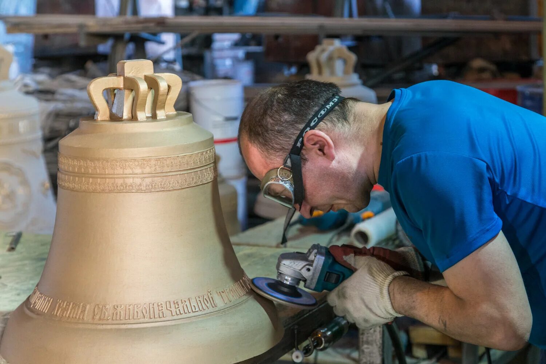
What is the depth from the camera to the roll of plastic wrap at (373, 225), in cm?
248.2
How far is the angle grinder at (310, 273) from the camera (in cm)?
139.5
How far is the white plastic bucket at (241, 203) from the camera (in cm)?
401.6
